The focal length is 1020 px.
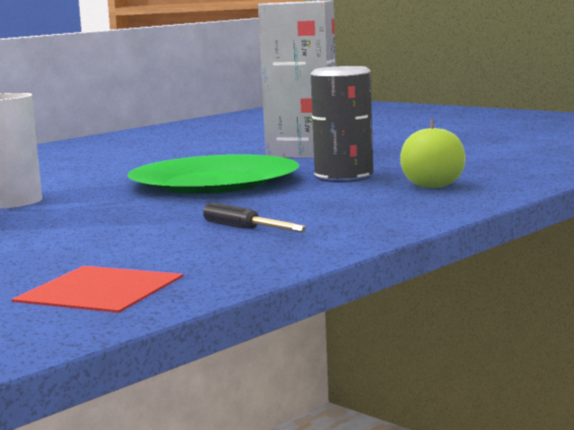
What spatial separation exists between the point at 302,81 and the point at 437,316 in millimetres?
726

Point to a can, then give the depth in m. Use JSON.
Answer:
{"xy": [342, 124], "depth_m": 1.098}

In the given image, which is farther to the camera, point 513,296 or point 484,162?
point 513,296

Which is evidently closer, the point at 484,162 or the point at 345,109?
the point at 345,109

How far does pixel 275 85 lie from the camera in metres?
1.27

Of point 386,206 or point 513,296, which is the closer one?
point 386,206

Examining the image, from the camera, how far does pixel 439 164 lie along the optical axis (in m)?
1.03

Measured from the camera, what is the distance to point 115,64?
1.60 metres

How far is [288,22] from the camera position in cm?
125.1

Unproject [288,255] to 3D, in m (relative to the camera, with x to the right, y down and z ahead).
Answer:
(0.001, 0.033, 0.827)

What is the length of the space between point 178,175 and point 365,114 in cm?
23.3

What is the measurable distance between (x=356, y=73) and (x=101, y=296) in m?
0.46

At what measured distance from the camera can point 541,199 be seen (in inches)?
38.98

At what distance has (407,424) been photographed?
194.6 centimetres

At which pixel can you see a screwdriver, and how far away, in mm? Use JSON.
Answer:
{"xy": [244, 218], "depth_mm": 914}

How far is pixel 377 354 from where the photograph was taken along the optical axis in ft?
6.45

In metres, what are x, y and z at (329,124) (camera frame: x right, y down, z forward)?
(0.046, -0.099, 1.102)

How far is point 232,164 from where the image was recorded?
1209 millimetres

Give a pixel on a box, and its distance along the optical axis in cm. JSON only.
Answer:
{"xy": [289, 69], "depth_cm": 126.4}

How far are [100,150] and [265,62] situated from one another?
0.988ft
